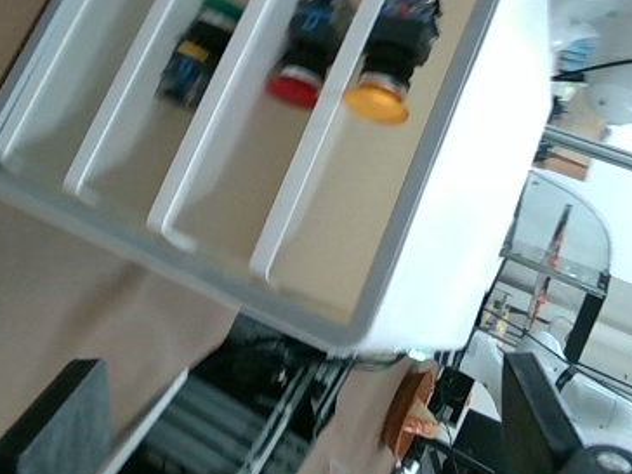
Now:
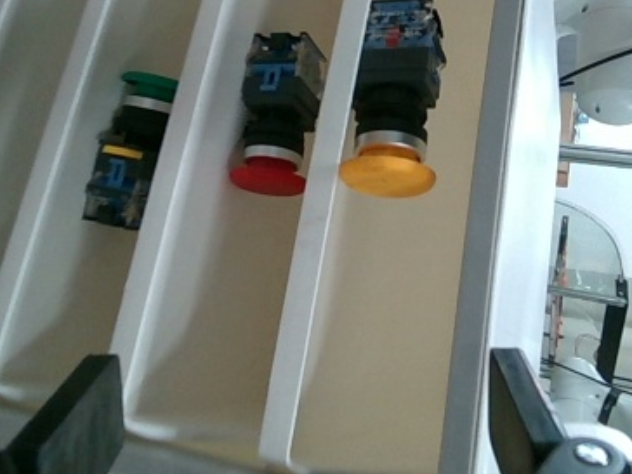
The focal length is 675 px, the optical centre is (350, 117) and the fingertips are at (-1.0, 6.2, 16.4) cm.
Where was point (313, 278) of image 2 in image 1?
[308, 164]
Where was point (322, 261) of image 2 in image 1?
[316, 155]
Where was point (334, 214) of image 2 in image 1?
[332, 125]
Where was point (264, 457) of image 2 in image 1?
[252, 270]
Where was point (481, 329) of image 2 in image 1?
[407, 216]
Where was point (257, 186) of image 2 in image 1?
[285, 96]
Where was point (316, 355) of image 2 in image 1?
[300, 218]
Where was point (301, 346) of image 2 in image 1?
[289, 207]
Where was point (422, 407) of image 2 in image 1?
[360, 267]
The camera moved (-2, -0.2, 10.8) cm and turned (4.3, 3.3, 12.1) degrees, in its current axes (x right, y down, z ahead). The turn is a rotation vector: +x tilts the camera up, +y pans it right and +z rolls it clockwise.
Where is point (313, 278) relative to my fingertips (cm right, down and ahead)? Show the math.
Match in image 1: (308, 164)
Lens distortion: small
Corrected for the turn = (308, 164) rotated by (-4.3, -3.3, -12.1) degrees = (285, 227)
Shift in y = 227 - 278 = -51 px
Pixels from centre = 227 - 117 = 110 px
Depth = (focal length * move down - pixels from centre * move ahead) / shift = (675 * (-0.2) - 110 * 10.8) / (-51) = (-135 - 1188) / (-51) = -1323 / (-51) = 25.9 cm
Right of the camera = (x - centre x) * depth / focal length = (313 - 350) * 25.9 / 675 = -1.4 cm
Down from the camera = (y - centre y) * depth / focal length = (278 - 117) * 25.9 / 675 = 6.2 cm
Offset = (right, down, depth) - fingertips = (-1.4, 6.2, 25.9) - (-1.0, 6.2, 16.4) = (-0.4, 0.0, 9.5) cm
Between the fingers? no
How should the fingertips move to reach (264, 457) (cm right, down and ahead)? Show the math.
Match in image 1: (252, 270)
Lens distortion: small
Corrected for the turn = (252, 270) rotated by (-4.3, -3.3, -12.1) degrees = (251, 348)
Shift in y = 348 - 457 = -109 px
Pixels from centre = 348 - 117 = 231 px
Depth = (focal length * move down - pixels from centre * move ahead) / shift = (675 * (-0.2) - 231 * 10.8) / (-109) = (-135 - 2494.8) / (-109) = -2629.8 / (-109) = 24.1 cm
Right of the camera = (x - centre x) * depth / focal length = (264 - 350) * 24.1 / 675 = -3.1 cm
Down from the camera = (y - centre y) * depth / focal length = (457 - 117) * 24.1 / 675 = 12.1 cm
Offset = (right, down, depth) - fingertips = (-3.1, 12.1, 24.1) - (-1.0, 6.2, 16.4) = (-2.1, 5.9, 7.7) cm
Between the fingers? no
